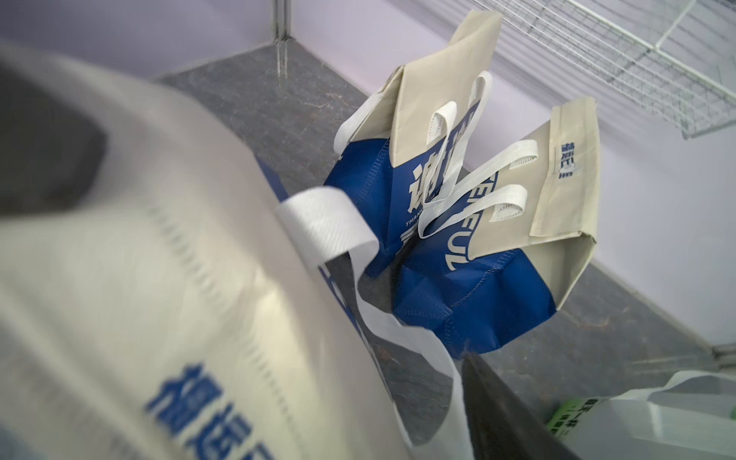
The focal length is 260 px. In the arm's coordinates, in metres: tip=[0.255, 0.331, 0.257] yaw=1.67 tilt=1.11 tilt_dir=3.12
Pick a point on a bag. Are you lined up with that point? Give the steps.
Bag: at (494, 267)
Going straight down, the gripper lands at: (316, 406)
Gap right in the picture ≈ 0.147 m
Gap up in the picture ≈ 0.104 m
Picture right, in the arm's axes = (cos(yaw), sin(yaw)) = (cos(1.67), sin(1.67)) = (-0.099, 0.995)
Picture up, in the arm's axes = (-sin(yaw), cos(yaw)) = (-0.995, -0.099)
Move = gap right × picture right + gap up × picture up = 0.147 × (-0.099, 0.995) + 0.104 × (-0.995, -0.099) = (-0.118, 0.136) m
Goal = tip + move = (0.255, 0.331) + (-0.118, 0.136) = (0.137, 0.467) m
Length of the move = √((-0.118)² + 0.136²) = 0.180 m
Lined up (within 0.02 m)? 0.180 ≥ 0.02, so no
